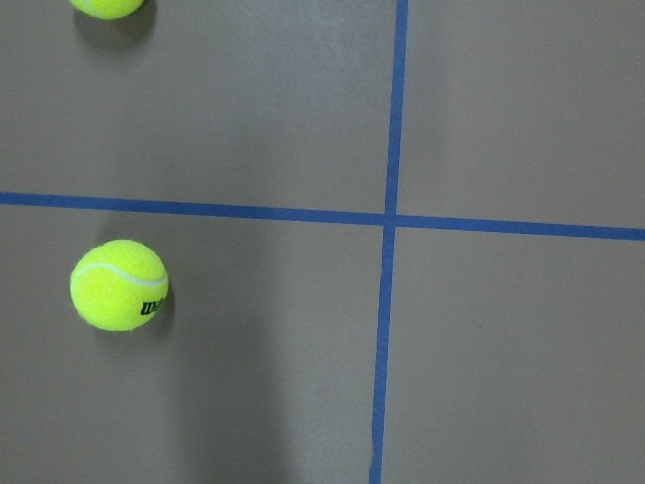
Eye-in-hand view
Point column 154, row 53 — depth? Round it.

About 39cm.

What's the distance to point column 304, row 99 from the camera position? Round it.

About 39cm.

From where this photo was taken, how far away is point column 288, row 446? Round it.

About 39cm.

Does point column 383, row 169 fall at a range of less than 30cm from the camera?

No.

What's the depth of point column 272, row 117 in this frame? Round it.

About 39cm.

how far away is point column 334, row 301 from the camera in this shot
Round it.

About 39cm.

